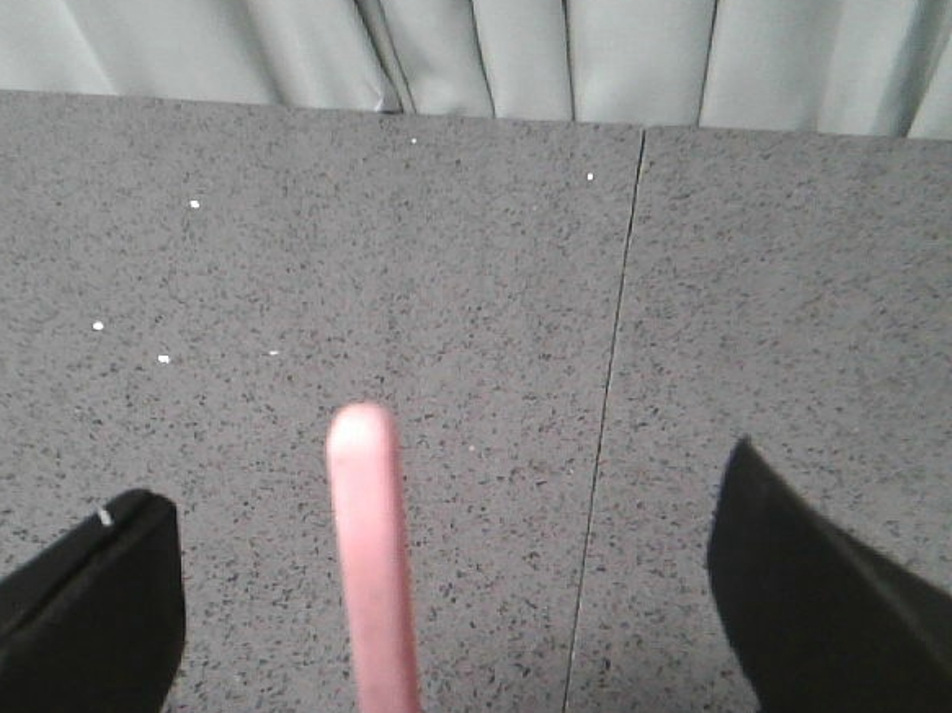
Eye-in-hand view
How far off are the gripper fingertips from the pink chopstick?
A) 1.4 inches
B) 0.9 inches

A) 1.4 inches

